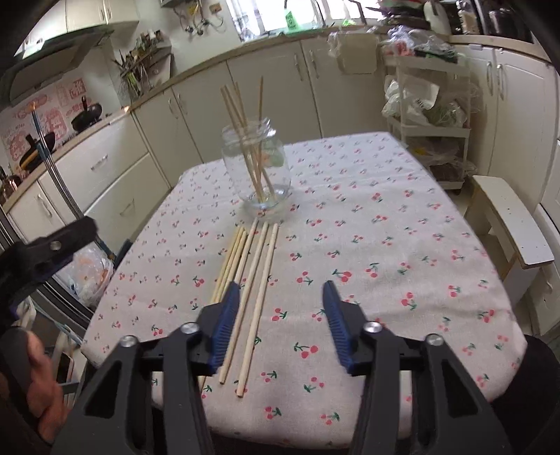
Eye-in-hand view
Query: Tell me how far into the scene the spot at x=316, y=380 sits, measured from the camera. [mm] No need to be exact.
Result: 129
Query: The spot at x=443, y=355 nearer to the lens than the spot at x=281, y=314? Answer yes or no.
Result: Yes.
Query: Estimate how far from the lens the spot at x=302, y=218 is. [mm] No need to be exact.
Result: 273
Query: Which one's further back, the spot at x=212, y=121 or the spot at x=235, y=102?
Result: spot at x=212, y=121
